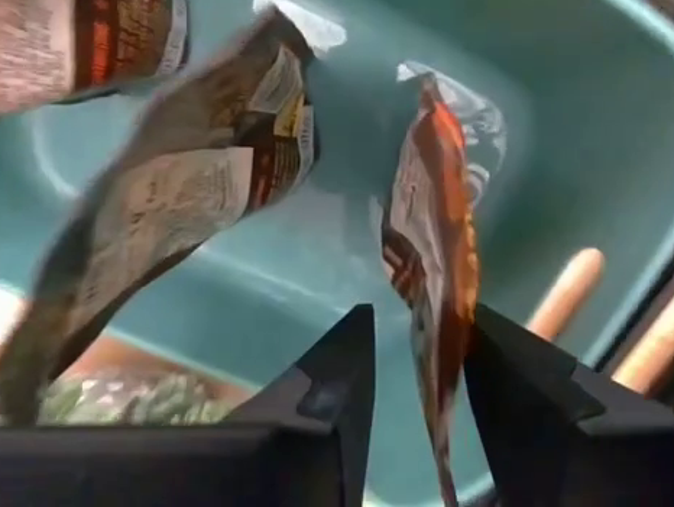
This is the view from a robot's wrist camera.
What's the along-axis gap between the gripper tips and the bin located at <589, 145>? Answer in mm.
approximately 50 millimetres
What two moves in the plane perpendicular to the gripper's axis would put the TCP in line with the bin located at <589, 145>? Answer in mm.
right 58 millimetres, then up 33 millimetres
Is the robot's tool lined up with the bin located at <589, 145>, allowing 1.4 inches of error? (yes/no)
no
